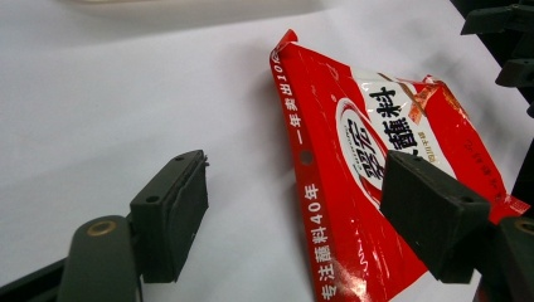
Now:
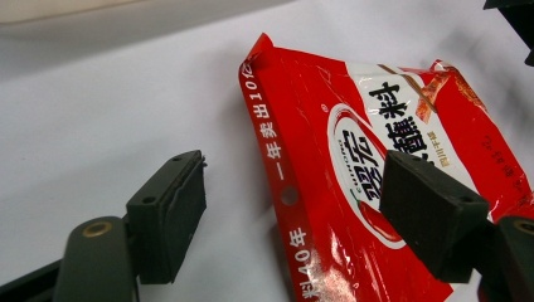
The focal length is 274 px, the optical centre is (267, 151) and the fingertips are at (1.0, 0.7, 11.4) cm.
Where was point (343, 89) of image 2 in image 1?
[348, 88]
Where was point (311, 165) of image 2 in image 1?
[323, 138]
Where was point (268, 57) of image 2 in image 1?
[291, 50]
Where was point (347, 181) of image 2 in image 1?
[350, 158]
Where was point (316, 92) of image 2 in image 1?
[327, 85]
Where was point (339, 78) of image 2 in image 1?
[345, 78]
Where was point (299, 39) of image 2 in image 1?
[313, 44]
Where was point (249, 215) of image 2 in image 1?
[273, 175]
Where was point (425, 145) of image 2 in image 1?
[415, 142]
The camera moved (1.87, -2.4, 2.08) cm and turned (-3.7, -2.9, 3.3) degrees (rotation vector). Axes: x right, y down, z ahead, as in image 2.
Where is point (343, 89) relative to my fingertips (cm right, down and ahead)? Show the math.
Match in image 1: (348, 88)
Lens distortion: small
Without the rotation = (348, 88) rotated by (3.7, 2.9, -3.3) degrees = (360, 63)
Parallax in y = 63 - 89 = -26 px
Pixels from centre = 63 - 151 = -88 px
Depth = (focal length * move down - pixels from centre * move ahead) / parallax = (274 * (-2.4) - (-88) * 2.08) / (-26) = (-657.6 - (-183.04)) / (-26) = -474.56 / (-26) = 18.3 cm
Right of the camera = (x - centre x) * depth / focal length = (343 - 267) * 18.3 / 274 = 5.1 cm
Down from the camera = (y - centre y) * depth / focal length = (89 - 151) * 18.3 / 274 = -4.1 cm
Offset = (right, down, depth) - fingertips = (5.1, -4.1, 18.3) - (1.0, 0.7, 11.4) = (4.1, -4.8, 6.9) cm
Would closing now pinch that exact spot? no
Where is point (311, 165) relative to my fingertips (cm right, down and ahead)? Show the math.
Match in image 1: (323, 138)
Lens distortion: small
Without the rotation = (323, 138) rotated by (3.7, 2.9, -3.3) degrees = (337, 116)
Parallax in y = 116 - 165 = -49 px
Pixels from centre = 116 - 151 = -35 px
Depth = (focal length * move down - pixels from centre * move ahead) / parallax = (274 * (-2.4) - (-35) * 2.08) / (-49) = (-657.6 - (-72.8)) / (-49) = -584.8 / (-49) = 11.9 cm
Right of the camera = (x - centre x) * depth / focal length = (311 - 267) * 11.9 / 274 = 1.9 cm
Down from the camera = (y - centre y) * depth / focal length = (165 - 151) * 11.9 / 274 = 0.6 cm
Offset = (right, down, depth) - fingertips = (1.9, 0.6, 11.9) - (1.0, 0.7, 11.4) = (0.9, -0.1, 0.5) cm
Would closing now pinch that exact spot? maybe
